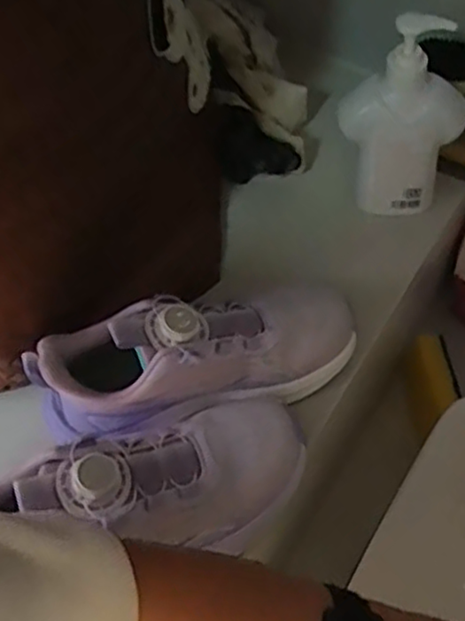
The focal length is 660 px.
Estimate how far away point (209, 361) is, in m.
0.427
